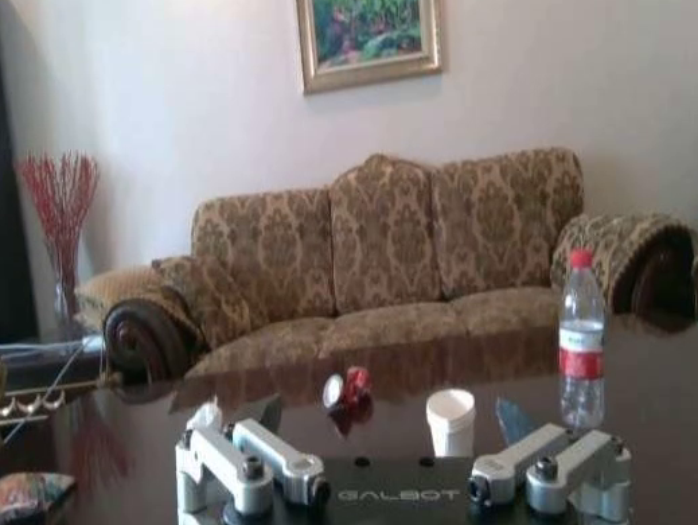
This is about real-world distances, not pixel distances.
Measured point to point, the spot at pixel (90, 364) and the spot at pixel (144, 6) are 5.3 feet apart.
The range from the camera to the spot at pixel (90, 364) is 6.0 feet.
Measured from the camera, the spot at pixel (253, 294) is 7.3 feet away.
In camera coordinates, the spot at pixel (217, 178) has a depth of 8.5 feet.
